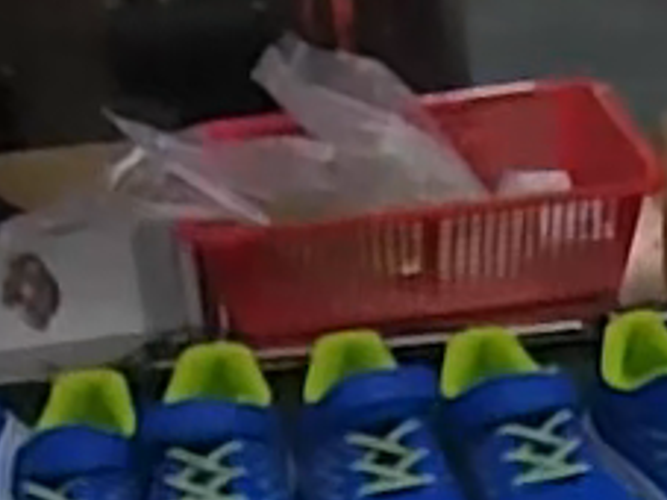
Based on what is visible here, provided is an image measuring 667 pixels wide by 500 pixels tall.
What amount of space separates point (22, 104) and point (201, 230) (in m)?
1.30

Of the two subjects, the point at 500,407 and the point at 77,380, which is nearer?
the point at 500,407

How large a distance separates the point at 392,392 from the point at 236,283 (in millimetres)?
257

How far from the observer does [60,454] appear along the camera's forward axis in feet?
3.12

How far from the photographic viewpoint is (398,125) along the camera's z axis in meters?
1.24

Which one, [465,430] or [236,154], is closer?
[465,430]

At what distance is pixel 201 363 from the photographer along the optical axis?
41.36 inches

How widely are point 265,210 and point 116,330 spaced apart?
14.0 cm

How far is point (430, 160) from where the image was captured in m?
1.25

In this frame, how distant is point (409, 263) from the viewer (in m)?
1.18

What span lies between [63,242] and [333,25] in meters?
0.36

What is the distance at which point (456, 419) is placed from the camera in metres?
0.95

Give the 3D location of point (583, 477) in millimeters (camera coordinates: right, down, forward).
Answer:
(138, 125, 919)

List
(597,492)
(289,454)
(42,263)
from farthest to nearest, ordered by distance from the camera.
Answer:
1. (42,263)
2. (289,454)
3. (597,492)

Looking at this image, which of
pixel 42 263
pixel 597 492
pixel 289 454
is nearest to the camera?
pixel 597 492

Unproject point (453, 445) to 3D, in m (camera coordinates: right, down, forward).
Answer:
(0.068, 0.110, 0.942)

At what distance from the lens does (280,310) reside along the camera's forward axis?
1201 mm

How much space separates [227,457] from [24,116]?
5.067 ft

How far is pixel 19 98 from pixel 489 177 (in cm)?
120.0

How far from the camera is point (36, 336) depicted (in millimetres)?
1215

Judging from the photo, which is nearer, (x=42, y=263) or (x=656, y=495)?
(x=656, y=495)

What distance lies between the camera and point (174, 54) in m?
1.51

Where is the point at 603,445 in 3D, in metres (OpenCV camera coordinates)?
(0.162, 0.117, 0.998)
